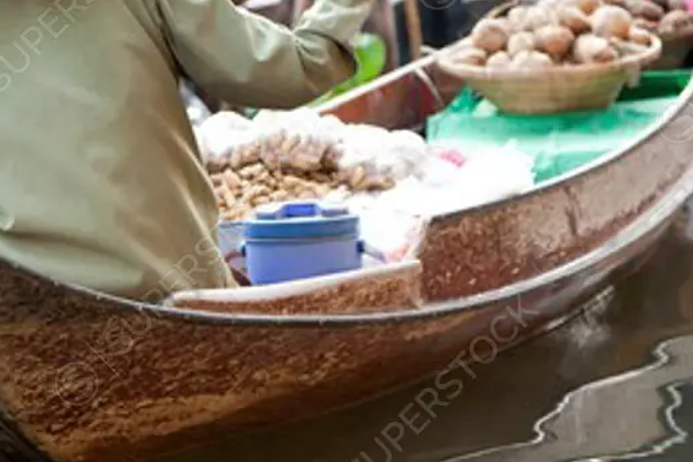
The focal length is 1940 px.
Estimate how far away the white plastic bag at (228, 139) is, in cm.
517.6
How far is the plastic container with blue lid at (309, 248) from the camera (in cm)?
410.5
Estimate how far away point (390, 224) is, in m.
4.62
